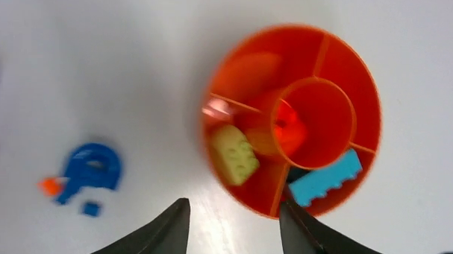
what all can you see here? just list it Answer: a round orange divided container with yellowish, red and light blue items in it, a round blue item, a small orange piece, a small blue piece, and two dark gripper fingers.
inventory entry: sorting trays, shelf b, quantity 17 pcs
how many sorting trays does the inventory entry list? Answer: the entry lists 17 pcs.
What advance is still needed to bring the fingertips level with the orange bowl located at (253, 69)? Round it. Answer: 17 centimeters ahead.
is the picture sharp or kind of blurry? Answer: it's pretty blurry overall, with soft edges on most things.
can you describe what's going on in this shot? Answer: a round orange container with dividers sits on a pale surface, holding a few small colored items. some small blue and orange pieces lie off to the left. two dark gripper fingers poke in from the bottom edge.
